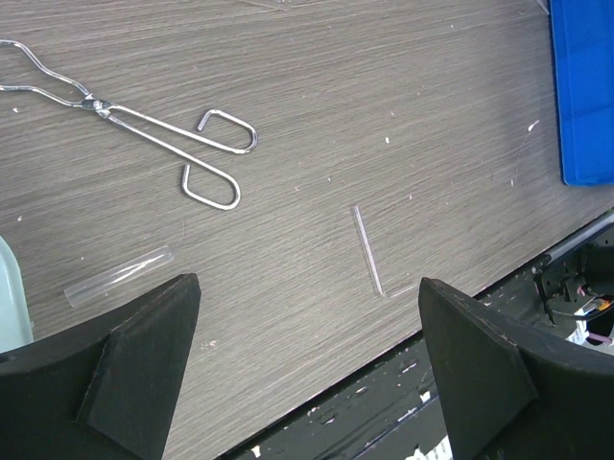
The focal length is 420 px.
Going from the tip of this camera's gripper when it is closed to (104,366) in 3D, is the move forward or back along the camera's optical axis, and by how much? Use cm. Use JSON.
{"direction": "back", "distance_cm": 6.7}

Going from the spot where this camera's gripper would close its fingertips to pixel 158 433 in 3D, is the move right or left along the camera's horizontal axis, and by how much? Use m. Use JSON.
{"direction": "left", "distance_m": 0.039}

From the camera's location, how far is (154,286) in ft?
1.015

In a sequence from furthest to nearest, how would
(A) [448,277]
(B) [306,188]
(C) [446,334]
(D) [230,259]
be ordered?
(A) [448,277] → (B) [306,188] → (D) [230,259] → (C) [446,334]

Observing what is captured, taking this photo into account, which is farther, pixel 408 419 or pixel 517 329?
pixel 408 419

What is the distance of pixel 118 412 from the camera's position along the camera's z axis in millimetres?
88

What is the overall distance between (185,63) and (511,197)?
389 millimetres

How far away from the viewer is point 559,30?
534 millimetres

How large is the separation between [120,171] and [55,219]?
0.179 feet

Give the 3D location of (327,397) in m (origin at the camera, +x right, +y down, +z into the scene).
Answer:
(0.018, 0.148, 0.366)

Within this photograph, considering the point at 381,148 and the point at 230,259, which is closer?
the point at 230,259

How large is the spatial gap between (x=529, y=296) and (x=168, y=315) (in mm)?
485

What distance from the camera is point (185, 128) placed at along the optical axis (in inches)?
12.86

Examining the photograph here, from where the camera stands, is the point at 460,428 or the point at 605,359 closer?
the point at 605,359

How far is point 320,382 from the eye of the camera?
0.363 meters

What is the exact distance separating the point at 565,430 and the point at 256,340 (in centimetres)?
29.6

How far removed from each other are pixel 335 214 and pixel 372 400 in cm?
17.7

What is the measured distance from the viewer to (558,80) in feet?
1.760

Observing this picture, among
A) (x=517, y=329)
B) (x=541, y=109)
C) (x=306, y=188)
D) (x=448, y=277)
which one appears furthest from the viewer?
(x=541, y=109)

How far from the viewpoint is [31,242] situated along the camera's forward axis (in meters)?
0.277

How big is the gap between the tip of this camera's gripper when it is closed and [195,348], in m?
0.203

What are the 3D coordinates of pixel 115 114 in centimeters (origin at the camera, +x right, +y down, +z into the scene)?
(-14.1, -8.5, 30.5)

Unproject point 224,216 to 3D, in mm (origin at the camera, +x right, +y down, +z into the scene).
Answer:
(-66, -11, 336)

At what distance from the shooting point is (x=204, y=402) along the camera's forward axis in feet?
1.045

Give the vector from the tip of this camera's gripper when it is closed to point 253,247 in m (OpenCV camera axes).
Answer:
(-0.044, -0.004, 0.195)

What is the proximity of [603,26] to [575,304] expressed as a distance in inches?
13.41

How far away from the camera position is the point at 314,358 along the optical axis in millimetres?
361
